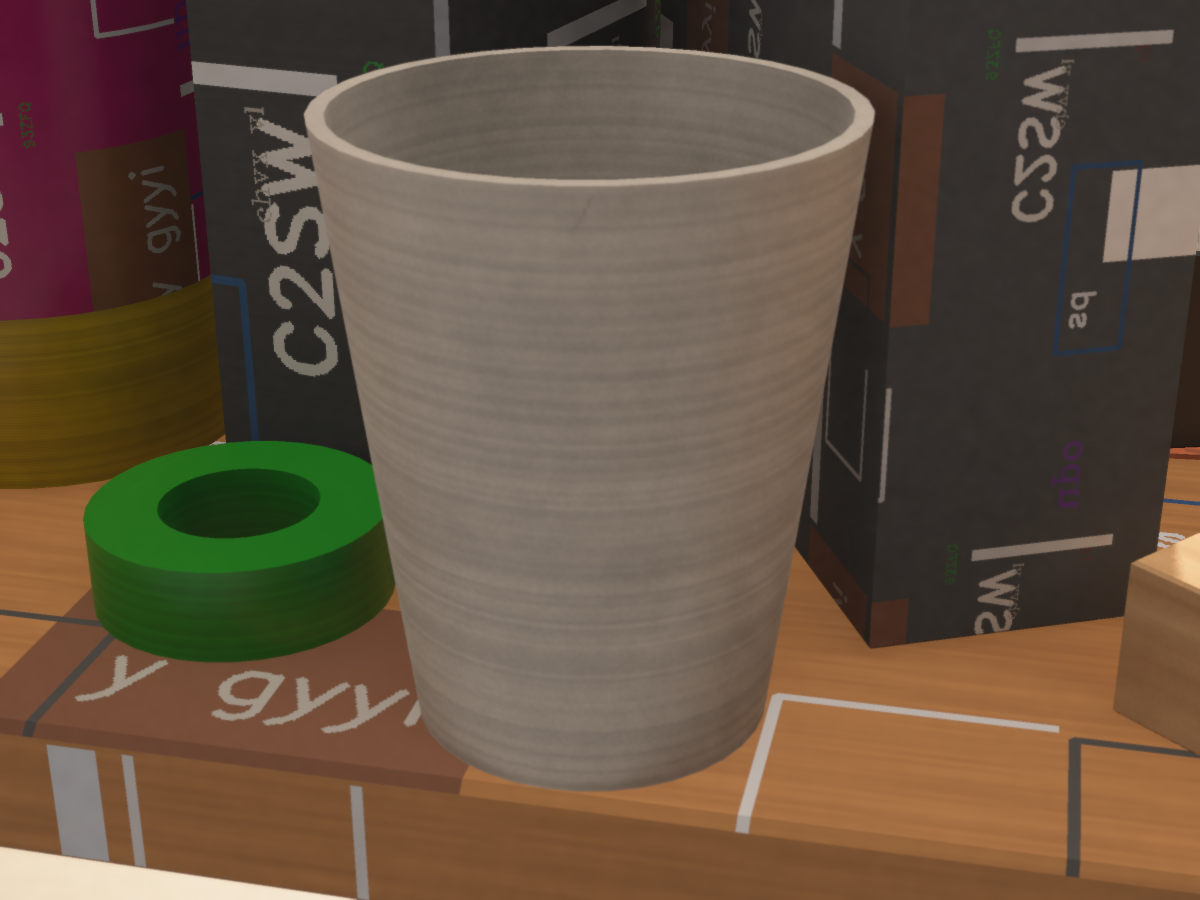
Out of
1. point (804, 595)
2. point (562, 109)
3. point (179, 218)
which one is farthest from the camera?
point (179, 218)

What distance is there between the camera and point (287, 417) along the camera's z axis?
1.325 feet

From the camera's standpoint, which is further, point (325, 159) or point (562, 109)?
point (562, 109)

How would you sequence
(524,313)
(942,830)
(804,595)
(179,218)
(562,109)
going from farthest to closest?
1. (179,218)
2. (804,595)
3. (562,109)
4. (942,830)
5. (524,313)

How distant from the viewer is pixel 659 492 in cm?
28.9

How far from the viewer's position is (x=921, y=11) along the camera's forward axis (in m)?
0.31

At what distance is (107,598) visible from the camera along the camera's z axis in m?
0.36

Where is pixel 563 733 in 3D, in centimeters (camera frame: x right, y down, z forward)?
(-0.6, 4.7, 31.2)

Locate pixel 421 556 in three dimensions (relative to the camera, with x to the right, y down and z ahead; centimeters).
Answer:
(-2.9, 1.7, 30.9)

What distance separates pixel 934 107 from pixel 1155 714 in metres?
0.11

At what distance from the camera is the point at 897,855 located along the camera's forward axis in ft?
1.00

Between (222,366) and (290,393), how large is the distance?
17mm

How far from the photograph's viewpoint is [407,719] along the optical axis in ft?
1.11

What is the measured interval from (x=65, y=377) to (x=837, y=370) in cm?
17.1

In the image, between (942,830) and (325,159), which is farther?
(942,830)

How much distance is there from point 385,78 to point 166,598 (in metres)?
0.10

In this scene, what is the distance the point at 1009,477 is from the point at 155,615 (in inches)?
6.33

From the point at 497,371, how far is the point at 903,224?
85mm

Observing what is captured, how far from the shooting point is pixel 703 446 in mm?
288

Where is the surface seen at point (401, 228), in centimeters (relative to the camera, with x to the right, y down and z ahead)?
(-2.9, -3.2, 27.5)

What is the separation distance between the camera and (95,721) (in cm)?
33.8

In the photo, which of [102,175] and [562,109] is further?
[102,175]

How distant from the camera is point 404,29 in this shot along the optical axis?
35.8cm
